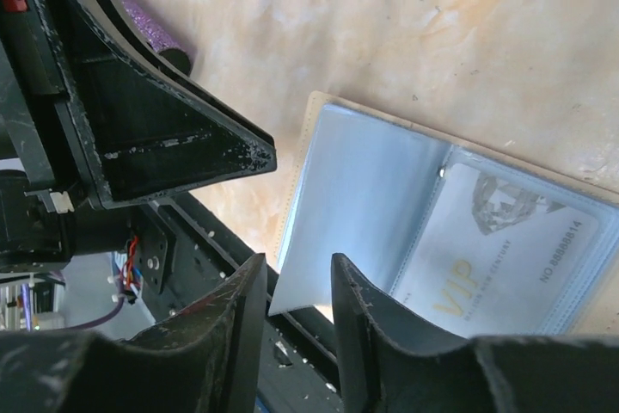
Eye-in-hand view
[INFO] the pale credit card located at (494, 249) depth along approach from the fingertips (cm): 0.6
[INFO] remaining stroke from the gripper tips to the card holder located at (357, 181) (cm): 5.2
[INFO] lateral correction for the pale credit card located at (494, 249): right
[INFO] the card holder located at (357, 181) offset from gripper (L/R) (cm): right: 2.9
